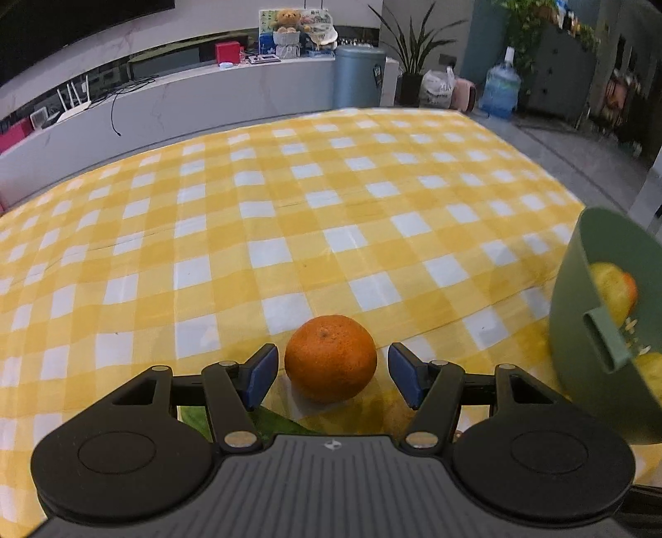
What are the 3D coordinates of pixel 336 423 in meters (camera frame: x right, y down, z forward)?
(0.002, 0.076, 0.148)

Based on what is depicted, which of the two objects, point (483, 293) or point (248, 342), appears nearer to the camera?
point (248, 342)

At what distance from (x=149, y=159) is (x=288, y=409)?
35.6 centimetres

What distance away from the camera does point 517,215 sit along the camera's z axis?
0.282 m

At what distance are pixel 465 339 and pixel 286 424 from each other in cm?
12.5

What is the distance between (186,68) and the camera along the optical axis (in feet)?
4.072

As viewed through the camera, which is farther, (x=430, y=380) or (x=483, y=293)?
(x=483, y=293)

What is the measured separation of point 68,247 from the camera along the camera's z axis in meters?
0.221

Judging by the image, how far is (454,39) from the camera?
1.577 m

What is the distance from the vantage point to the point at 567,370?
14.1 centimetres

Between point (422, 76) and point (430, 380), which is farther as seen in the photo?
point (422, 76)

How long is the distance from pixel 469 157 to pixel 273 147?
0.829 feet

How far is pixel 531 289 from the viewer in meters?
0.214

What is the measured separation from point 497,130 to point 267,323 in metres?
2.046

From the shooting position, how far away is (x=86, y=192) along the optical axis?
11.16 inches

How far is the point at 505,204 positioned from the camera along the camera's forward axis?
11.54 inches

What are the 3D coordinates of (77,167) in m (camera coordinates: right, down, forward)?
(-1.277, -0.544, 1.080)
